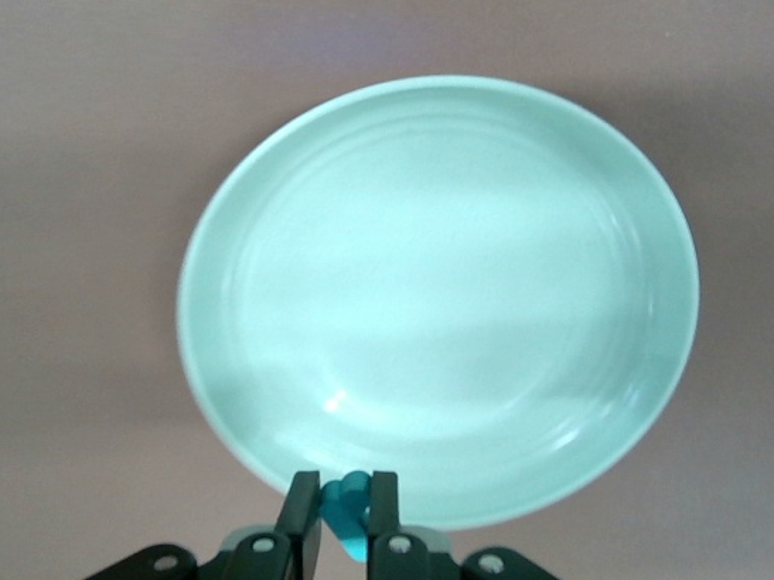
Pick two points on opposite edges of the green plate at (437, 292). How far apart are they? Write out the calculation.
Physical size ≈ 19.2 cm
Edge pixels: (193, 234), (685, 362)
Size in the image = √((685 - 193)² + (362 - 234)²) = 508 px
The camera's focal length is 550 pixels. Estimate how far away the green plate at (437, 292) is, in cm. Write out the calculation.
Distance = focal length · physical size / size in the image = 550 · 19.2 / 508 = 20.8 cm
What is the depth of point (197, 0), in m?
0.180
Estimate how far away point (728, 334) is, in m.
0.238
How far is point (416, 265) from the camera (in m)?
0.220
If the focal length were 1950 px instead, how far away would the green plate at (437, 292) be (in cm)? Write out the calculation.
Distance = focal length · physical size / size in the image = 1950 · 19.2 / 508 = 73.7 cm
